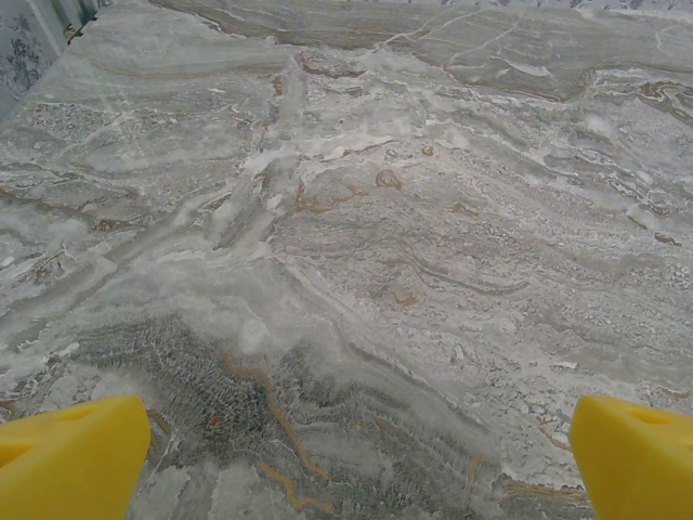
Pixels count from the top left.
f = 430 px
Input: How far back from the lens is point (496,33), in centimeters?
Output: 32.9 centimetres
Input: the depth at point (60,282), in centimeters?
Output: 18.9 centimetres
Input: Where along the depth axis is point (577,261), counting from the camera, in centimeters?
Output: 19.7 centimetres
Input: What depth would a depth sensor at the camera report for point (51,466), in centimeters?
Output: 6.6 centimetres
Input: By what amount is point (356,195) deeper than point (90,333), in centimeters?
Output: 4.8 centimetres
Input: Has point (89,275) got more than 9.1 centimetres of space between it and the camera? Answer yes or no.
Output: Yes
